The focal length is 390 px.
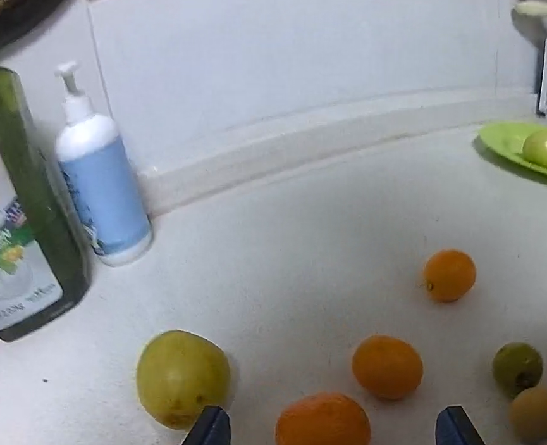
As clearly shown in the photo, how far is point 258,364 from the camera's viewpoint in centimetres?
21.6

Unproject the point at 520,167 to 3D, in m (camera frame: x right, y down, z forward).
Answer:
(0.298, -0.084, 0.411)

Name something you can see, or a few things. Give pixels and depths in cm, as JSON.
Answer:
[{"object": "orange", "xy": [322, 435], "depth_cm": 13.4}, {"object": "white pump bottle", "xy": [101, 180], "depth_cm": 30.3}, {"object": "yellow-green apple", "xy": [183, 378], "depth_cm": 16.6}]

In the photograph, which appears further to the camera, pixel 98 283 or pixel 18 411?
pixel 98 283

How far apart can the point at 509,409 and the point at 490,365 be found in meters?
0.03

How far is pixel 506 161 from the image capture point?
42.8 centimetres

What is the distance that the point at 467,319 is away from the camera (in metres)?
0.22

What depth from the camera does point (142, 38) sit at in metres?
0.35

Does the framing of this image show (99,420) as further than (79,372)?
No

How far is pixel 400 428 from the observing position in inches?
6.36

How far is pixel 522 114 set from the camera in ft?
2.01

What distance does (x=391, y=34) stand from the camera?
0.46m

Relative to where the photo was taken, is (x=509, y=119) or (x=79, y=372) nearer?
(x=79, y=372)

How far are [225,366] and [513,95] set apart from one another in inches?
26.71

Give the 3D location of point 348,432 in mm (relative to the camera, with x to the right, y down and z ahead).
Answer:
(28, 82, 136)

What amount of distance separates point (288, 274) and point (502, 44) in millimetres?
580

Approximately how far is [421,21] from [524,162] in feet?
0.81

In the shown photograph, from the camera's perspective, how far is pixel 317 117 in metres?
0.47
